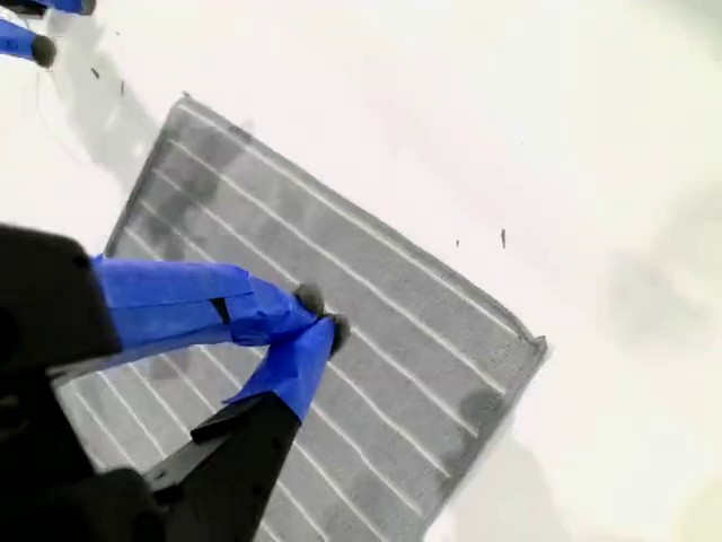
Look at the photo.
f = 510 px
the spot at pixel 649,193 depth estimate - 21.7 centimeters
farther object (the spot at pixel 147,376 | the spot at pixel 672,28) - The spot at pixel 147,376
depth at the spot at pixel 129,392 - 35.8 centimeters
